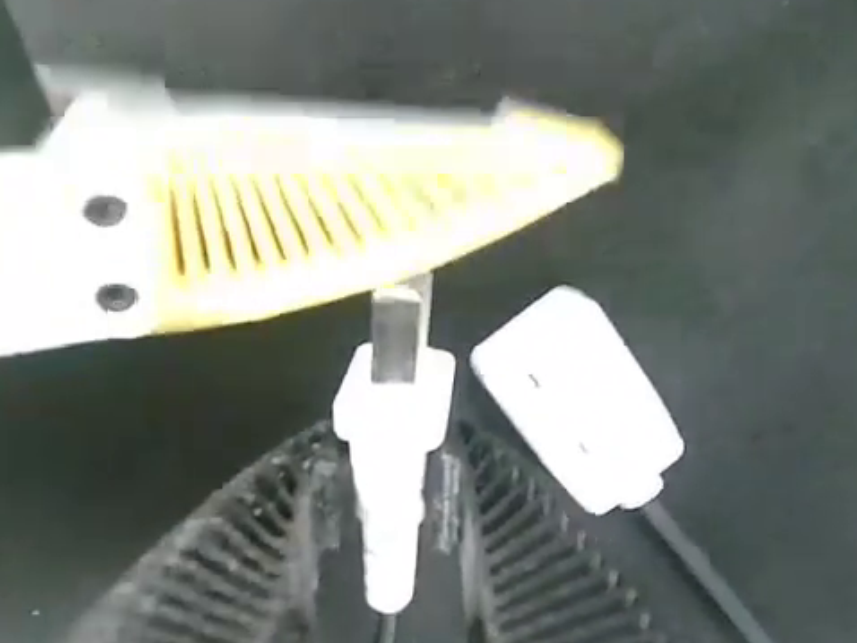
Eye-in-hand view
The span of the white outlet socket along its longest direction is 5.5 cm.
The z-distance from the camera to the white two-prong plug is 11.8 cm.
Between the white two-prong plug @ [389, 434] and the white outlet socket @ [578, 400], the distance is 7.5 cm.
